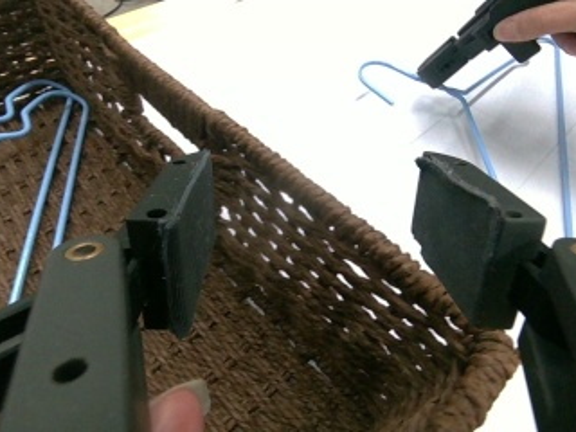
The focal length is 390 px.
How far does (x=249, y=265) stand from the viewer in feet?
0.696

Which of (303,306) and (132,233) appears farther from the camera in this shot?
(303,306)

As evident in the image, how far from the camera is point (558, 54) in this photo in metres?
0.451

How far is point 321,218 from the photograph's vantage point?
14.9 cm

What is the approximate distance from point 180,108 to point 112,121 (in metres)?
0.112

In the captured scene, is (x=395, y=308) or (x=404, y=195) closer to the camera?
(x=395, y=308)

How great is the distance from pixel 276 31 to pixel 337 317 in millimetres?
378

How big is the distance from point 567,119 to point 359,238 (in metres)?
0.362

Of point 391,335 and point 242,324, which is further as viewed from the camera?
point 242,324

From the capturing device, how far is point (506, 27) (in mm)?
282

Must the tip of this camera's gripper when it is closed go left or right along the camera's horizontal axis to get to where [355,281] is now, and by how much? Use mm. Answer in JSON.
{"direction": "right", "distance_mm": 21}

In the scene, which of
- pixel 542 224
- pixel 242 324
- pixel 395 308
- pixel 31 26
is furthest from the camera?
pixel 31 26

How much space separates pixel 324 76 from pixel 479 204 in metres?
0.345

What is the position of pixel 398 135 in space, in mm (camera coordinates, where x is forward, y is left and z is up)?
(349, -99, 72)

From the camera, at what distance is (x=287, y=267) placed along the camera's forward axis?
18.3cm

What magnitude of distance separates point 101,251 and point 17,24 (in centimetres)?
32.3

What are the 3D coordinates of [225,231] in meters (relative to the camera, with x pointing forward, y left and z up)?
(0.216, 0.034, -0.008)

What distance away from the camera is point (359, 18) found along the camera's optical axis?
18.84 inches

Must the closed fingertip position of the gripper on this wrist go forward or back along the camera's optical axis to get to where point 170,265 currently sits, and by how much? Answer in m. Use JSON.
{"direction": "back", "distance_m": 0.028}

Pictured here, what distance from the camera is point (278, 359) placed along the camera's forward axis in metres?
0.218

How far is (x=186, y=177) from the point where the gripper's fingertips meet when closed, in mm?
33

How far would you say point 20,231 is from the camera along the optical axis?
0.259m

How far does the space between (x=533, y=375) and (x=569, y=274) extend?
21 mm

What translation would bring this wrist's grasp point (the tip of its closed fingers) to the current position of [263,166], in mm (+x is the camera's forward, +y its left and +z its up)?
(56, 15, 16)

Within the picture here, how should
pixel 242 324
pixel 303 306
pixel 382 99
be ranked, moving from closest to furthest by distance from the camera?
pixel 303 306 < pixel 242 324 < pixel 382 99

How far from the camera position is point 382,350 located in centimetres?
15.8

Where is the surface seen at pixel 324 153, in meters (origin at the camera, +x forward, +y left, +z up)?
(0.329, -0.031, 0.052)
